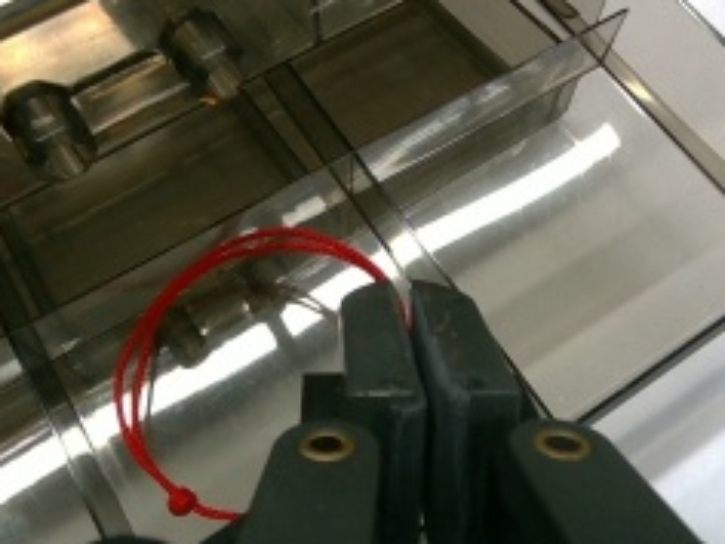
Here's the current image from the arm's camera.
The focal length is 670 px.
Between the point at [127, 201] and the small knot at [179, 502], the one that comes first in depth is the small knot at [179, 502].
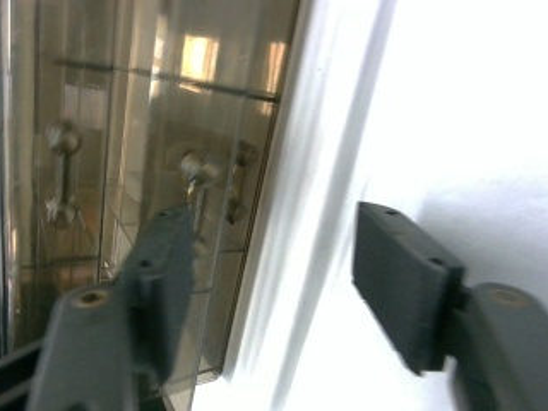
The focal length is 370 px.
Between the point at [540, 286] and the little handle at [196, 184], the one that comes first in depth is the point at [540, 286].
